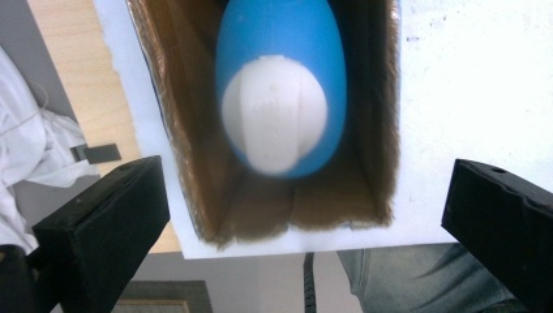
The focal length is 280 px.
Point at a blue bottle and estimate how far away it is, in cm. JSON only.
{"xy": [281, 85], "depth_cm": 10.1}
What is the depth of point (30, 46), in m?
0.939
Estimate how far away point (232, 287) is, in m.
1.220
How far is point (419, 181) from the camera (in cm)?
29.3
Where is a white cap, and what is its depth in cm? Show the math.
Pixel: (273, 115)
Opposite edges: (238, 72), (309, 149)
Size in pixels = sqrt((309 - 238)^2 + (149 - 72)^2) = 105 px
Physical size ≈ 4.0 cm
Distance = focal length * physical size / size in pixels = 280 * 4.0 / 105 = 10.7 cm
